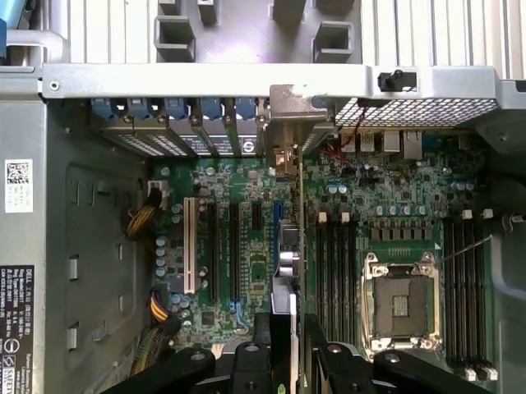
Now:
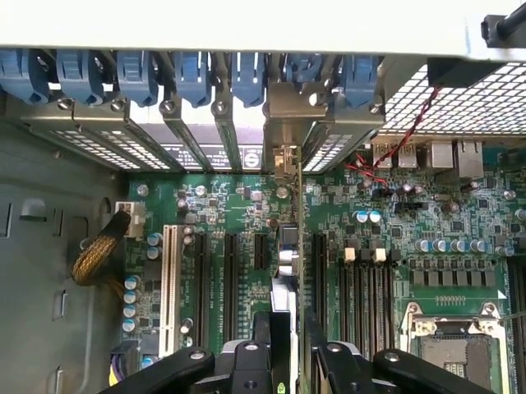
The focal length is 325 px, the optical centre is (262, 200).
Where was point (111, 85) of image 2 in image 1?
[156, 106]
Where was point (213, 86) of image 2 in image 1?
[223, 105]
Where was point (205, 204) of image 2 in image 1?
[214, 181]
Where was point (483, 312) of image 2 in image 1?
[423, 259]
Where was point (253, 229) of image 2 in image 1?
[251, 199]
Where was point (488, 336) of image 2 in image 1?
[425, 276]
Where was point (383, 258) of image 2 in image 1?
[347, 220]
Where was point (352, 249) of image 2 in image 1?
[324, 214]
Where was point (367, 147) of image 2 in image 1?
[335, 136]
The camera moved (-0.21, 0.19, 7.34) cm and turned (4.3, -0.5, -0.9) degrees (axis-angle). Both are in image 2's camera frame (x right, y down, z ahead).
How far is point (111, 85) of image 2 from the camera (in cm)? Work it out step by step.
Same point in image 1: (156, 106)
Lens distortion: small
Without the rotation = (156, 106) rotated by (-4.3, 0.5, 0.9) degrees = (162, 131)
Shift in x = 162 - 111 = 51 px
Pixels from centre = 162 - 262 = -100 px
Depth = (focal length * move right - pixels from centre * move ahead) / shift = (325 * (-0.21) - (-100) * 7.34) / 51 = (-68.25 - (-734)) / 51 = 665.75 / 51 = 13.1 cm
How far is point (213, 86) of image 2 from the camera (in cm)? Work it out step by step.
Same point in image 1: (223, 105)
Lens distortion: small
Without the rotation = (223, 105) rotated by (-4.3, 0.5, 0.9) degrees = (228, 130)
Shift in y = 130 - 86 = 44 px
Pixels from centre = 130 - 200 = -70 px
Depth = (focal length * move down - pixels from centre * move ahead) / shift = (325 * 0.19 - (-70) * 7.34) / 44 = (61.75 - (-513.8)) / 44 = 575.55 / 44 = 13.1 cm
